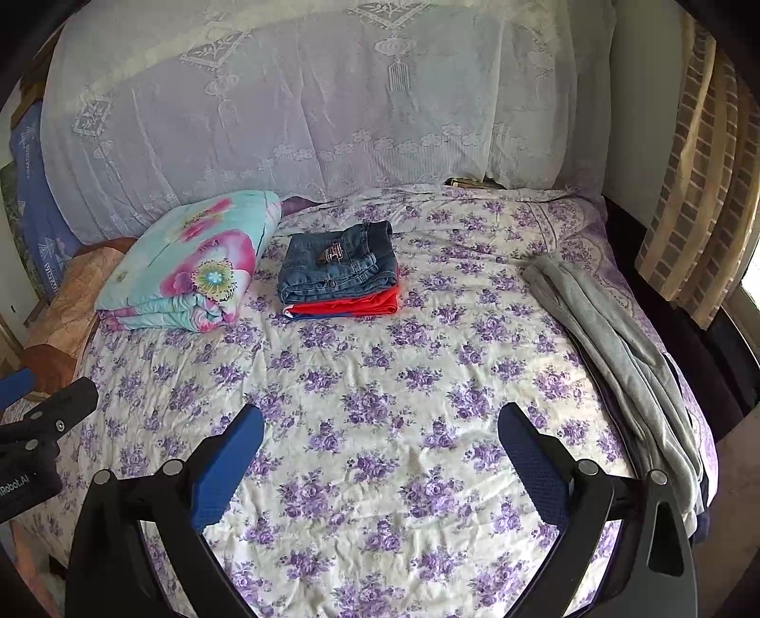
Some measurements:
Ignore everything else; how wide is the jeans in centimetres? No need to be exact.
=> 22cm.
Which object, the floral bedspread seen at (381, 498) or the red garment, has more distance to the camera?
=> The red garment.
